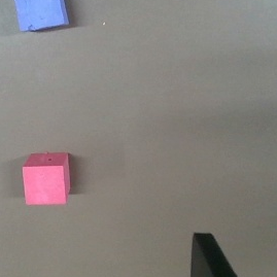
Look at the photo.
- the red-pink cube at (44, 179) width estimate: 67 mm
- the red-pink cube at (44, 179) z-depth: 575 mm
- the purple-blue cube at (40, 7) depth estimate: 532 mm
